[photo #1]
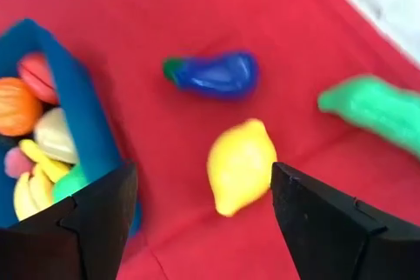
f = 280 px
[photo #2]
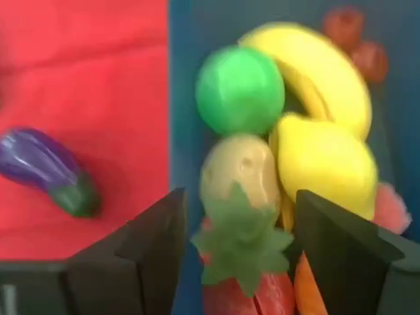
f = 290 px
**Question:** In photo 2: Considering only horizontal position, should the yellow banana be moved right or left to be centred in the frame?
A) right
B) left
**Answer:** B

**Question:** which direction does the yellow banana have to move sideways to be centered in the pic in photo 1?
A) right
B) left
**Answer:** A

